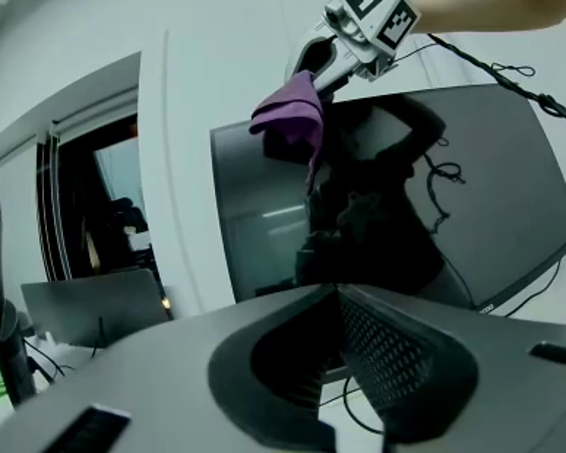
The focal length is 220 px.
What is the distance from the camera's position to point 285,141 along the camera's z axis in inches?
11.47

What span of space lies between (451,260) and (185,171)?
0.74 m

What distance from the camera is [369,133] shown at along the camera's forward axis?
0.912ft

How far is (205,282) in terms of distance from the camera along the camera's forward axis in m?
0.72

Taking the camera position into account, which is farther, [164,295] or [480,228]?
[164,295]

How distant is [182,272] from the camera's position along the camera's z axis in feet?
2.35

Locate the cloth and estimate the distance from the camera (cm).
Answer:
(288, 114), 23.4 cm

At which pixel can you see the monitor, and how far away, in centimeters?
(492, 195), 24.3 centimeters

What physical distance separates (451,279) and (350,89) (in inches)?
26.67

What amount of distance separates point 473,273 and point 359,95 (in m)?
0.66

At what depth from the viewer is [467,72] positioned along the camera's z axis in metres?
0.56

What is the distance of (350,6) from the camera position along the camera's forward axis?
0.16 m

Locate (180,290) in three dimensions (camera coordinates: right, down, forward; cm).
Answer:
(-32.8, 20.8, 72.1)

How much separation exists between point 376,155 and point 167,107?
752 mm

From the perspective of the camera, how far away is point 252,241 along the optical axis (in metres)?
0.29

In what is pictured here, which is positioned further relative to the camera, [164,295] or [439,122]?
[164,295]

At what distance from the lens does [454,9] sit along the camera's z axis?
0.471 feet

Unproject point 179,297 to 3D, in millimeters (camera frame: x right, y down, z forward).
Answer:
(-335, 232, 723)

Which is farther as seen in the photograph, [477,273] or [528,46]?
[528,46]
